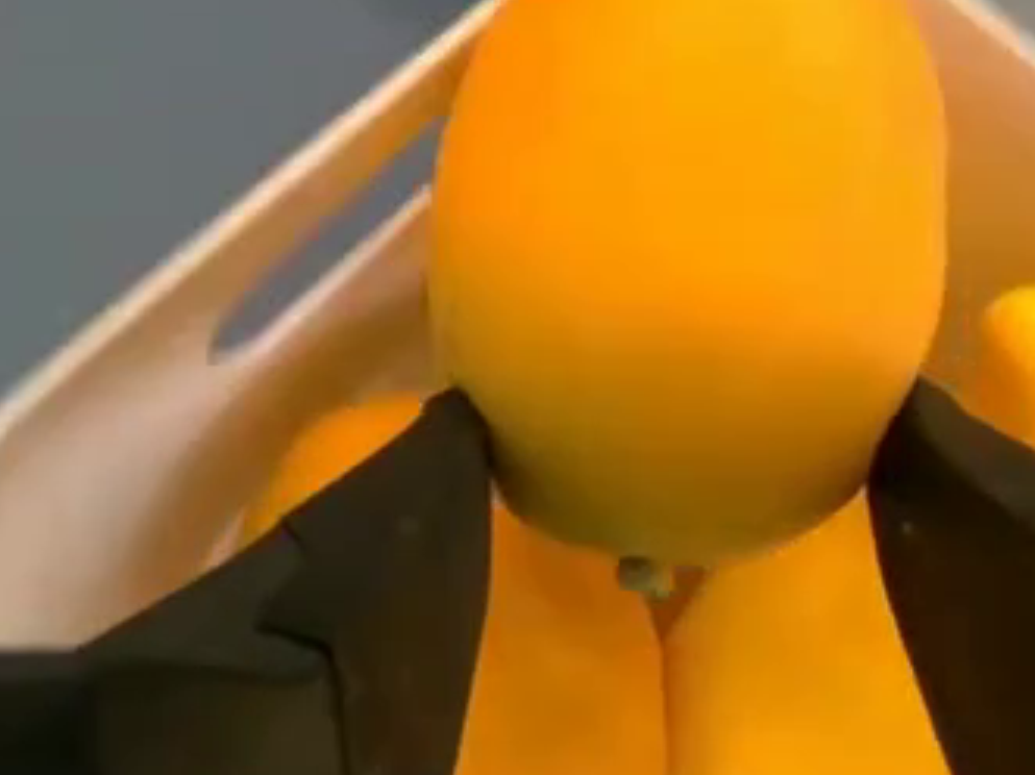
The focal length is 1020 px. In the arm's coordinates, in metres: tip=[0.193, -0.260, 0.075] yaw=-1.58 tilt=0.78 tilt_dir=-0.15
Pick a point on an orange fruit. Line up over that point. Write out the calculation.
Orange fruit: pixel (686, 214)
Going straight down, the gripper lands at: (665, 449)
Offset right in the image ≈ -0.005 m (measured parallel to the ground, though from here the point appears right of the landing spot)
Offset up in the image ≈ 0.013 m
Image right, in the arm's axes = (cos(yaw), sin(yaw)) = (cos(-1.58), sin(-1.58)) = (-0.009, -1.000)
Image up, in the arm's axes = (-sin(yaw), cos(yaw)) = (1.000, -0.009)
Move = offset right * image right + offset up * image up = -0.005 * (-0.009, -1.000) + 0.013 * (1.000, -0.009) = (0.013, 0.005) m
Goal = tip + move = (0.193, -0.260) + (0.013, 0.005) = (0.206, -0.255) m
Length of the move = sqrt(0.013^2 + 0.005^2) = 0.014 m
Lined up to begin with (within 0.02 m)? 0.014 < 0.02, so yes
